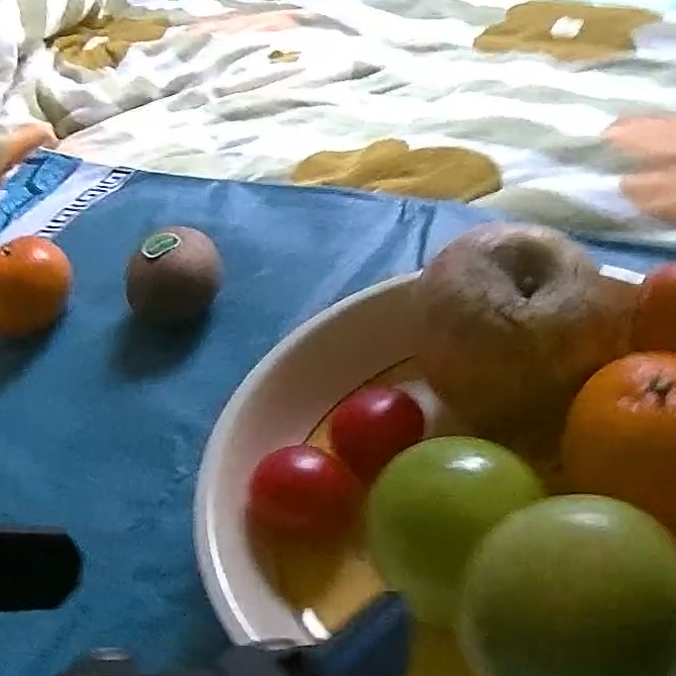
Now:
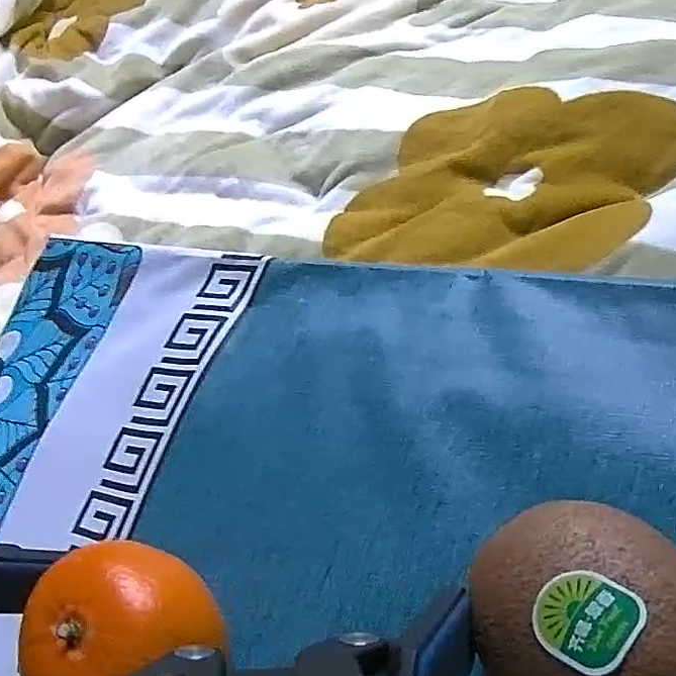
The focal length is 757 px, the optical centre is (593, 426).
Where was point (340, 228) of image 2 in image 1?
hidden
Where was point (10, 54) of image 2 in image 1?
[51, 53]
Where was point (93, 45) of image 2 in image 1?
[114, 63]
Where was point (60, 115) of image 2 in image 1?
[76, 110]
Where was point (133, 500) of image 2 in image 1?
hidden
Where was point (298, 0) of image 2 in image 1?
[270, 57]
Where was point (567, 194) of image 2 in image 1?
hidden
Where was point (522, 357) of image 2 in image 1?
[218, 208]
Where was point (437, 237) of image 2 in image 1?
hidden
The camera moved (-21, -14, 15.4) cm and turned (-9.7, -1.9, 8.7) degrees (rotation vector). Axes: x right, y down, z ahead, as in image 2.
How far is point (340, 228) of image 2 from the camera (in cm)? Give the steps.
Same point in image 1: hidden, so can't triangulate
Depth: about 56.9 cm
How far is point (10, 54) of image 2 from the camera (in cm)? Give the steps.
Same point in image 1: (51, 53)
Lens distortion: too large to triangulate
Depth: about 70.2 cm
